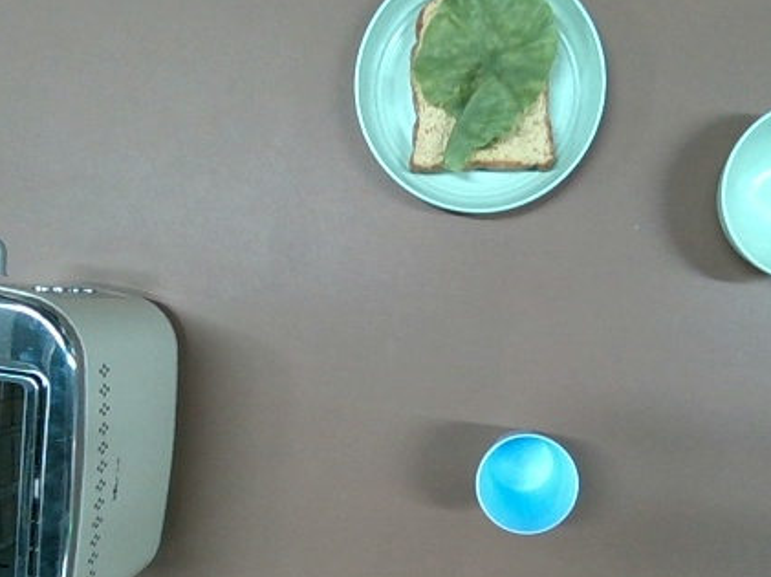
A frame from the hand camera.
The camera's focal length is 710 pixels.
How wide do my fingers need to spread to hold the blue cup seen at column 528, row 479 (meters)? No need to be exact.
0.08 meters

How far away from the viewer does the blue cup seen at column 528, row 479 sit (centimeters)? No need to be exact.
60 centimeters

